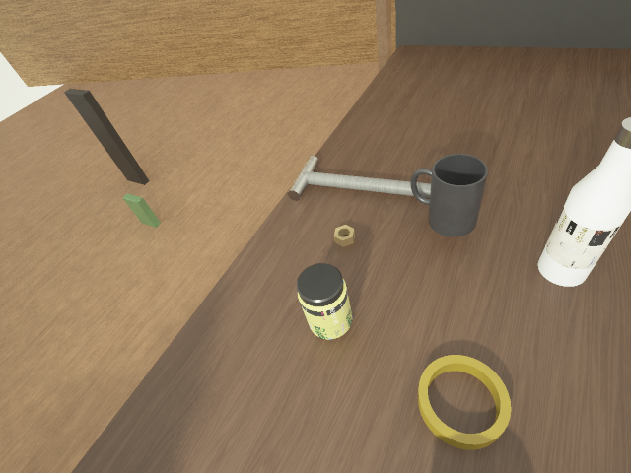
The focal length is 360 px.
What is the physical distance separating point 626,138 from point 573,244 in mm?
142

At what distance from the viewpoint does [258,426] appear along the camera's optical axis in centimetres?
44.4

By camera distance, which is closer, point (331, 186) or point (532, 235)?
point (532, 235)

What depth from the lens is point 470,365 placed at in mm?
425

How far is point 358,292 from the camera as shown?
546 mm

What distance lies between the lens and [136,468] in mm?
437

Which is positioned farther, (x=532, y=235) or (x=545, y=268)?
(x=532, y=235)

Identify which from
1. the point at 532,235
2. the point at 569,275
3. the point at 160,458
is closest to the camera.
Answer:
the point at 160,458

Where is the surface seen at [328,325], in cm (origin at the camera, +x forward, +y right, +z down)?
(46.8, 1.7, 11.6)

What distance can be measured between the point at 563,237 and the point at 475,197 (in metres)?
0.122

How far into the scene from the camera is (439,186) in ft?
1.731

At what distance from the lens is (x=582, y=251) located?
1.447 feet

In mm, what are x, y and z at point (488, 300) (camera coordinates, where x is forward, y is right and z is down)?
(501, 240, 88)

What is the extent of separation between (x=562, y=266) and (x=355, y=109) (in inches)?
23.48

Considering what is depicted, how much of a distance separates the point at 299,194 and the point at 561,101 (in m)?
0.602

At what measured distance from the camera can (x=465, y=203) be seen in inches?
20.77

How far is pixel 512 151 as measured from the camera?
69.5 cm

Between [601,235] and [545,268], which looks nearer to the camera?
[601,235]

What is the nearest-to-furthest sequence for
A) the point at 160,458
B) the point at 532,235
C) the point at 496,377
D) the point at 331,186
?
the point at 496,377 < the point at 160,458 < the point at 532,235 < the point at 331,186

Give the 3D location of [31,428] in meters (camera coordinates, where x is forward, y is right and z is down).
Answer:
(1.453, -1.146, 0.773)

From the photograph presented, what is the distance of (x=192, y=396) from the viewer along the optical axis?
1.587 feet

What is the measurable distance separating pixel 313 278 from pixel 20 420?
174.0 cm

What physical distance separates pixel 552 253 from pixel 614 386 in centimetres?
16.4
